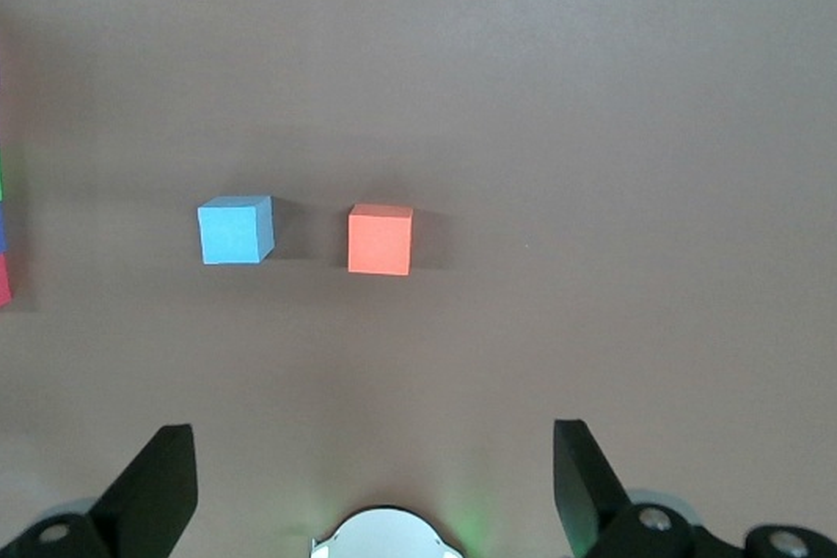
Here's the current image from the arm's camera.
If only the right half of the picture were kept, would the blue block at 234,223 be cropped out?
yes
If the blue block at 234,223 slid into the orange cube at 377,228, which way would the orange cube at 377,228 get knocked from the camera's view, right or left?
right
